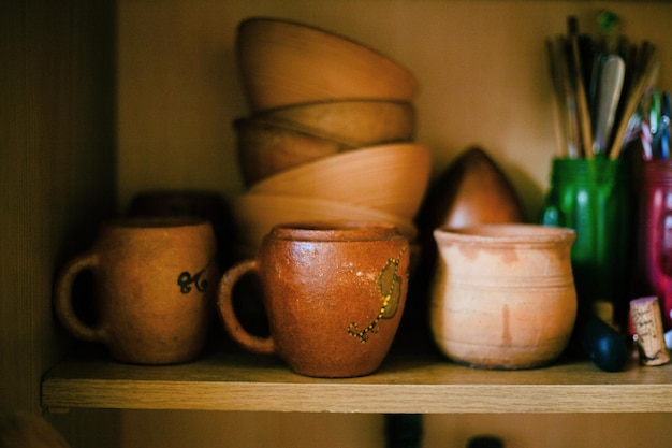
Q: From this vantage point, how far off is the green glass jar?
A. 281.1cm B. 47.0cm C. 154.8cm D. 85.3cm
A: D
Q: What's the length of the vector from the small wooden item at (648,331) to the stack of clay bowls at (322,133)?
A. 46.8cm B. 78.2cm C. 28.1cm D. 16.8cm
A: C
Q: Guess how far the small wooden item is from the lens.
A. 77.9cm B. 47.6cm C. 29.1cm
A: A
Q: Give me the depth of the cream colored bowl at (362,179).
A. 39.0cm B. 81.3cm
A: B
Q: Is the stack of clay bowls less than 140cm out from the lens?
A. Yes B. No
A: A
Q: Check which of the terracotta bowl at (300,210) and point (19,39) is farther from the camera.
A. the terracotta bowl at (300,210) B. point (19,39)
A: A
